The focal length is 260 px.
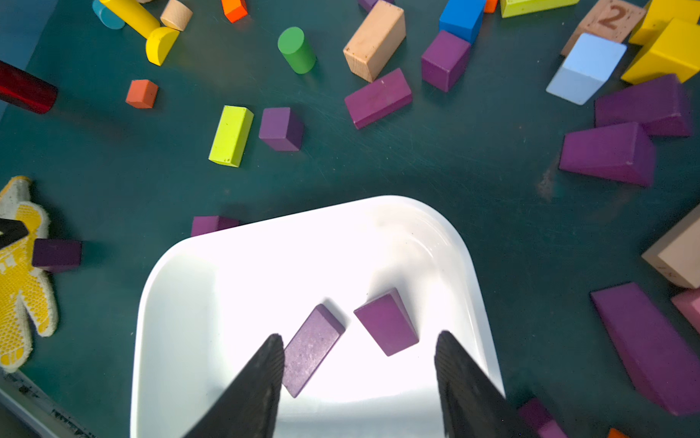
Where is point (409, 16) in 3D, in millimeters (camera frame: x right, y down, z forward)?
(61, -197, 258)

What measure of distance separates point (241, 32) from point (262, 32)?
0.032m

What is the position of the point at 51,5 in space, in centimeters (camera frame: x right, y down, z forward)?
(-53.7, -35.7, 45.1)

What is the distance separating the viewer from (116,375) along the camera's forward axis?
279 millimetres

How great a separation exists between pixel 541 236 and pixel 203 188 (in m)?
0.328

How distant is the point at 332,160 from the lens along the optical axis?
0.253 metres

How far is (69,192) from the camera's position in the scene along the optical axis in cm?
34.6

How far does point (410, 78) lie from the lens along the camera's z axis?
246 mm

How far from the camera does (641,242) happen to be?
0.180m

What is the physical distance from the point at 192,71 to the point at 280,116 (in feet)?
0.595

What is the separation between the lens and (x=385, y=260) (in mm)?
224

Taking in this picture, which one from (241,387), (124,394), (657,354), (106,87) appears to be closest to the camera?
(241,387)

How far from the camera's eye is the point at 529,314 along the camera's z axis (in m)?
0.191

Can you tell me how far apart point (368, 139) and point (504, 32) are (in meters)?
0.154

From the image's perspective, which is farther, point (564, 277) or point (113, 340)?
point (113, 340)

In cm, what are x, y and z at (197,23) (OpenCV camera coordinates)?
(-20.7, -24.7, 34.0)

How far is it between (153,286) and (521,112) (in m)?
0.331

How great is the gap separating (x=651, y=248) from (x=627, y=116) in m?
0.088

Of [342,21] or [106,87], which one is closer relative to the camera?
[342,21]

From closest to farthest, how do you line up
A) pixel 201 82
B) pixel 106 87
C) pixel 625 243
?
pixel 625 243
pixel 201 82
pixel 106 87

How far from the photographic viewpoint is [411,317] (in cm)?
21.2

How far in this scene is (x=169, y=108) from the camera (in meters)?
0.325

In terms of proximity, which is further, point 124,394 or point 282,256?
point 124,394
